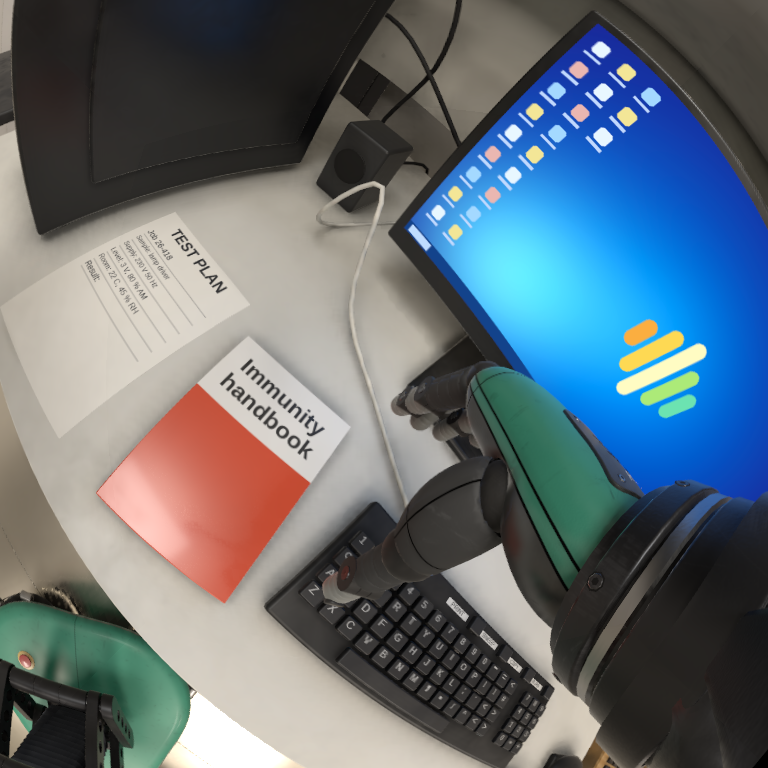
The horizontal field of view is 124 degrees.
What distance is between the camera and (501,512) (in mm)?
88

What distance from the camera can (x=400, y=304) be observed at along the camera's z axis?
16.33 inches

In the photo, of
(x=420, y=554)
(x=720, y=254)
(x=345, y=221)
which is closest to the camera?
(x=420, y=554)

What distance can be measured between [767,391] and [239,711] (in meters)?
0.48

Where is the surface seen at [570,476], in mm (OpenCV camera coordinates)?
(45, 22, 75)

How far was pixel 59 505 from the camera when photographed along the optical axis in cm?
16.9

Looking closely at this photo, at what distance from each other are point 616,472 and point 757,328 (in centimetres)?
24.1

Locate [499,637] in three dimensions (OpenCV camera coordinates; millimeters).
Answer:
(121, 266, 291)

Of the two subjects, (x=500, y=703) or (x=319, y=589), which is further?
(x=500, y=703)

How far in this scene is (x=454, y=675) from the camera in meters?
0.25

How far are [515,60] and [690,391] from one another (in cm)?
54.3

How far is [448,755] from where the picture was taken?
0.714 ft

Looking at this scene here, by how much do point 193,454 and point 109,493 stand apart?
0.235 feet

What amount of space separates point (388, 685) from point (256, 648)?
0.11 meters

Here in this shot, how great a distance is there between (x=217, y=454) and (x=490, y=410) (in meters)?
0.21

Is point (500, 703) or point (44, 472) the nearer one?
point (44, 472)

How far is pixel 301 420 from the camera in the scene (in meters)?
0.28

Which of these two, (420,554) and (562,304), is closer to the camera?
(420,554)

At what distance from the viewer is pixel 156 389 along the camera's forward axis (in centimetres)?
24.2

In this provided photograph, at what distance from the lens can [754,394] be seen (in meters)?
0.17

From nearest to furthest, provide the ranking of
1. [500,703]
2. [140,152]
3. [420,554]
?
[420,554]
[140,152]
[500,703]

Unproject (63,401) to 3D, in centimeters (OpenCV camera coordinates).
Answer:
(-24.9, 1.4, 19.5)

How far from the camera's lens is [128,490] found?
7.63 inches
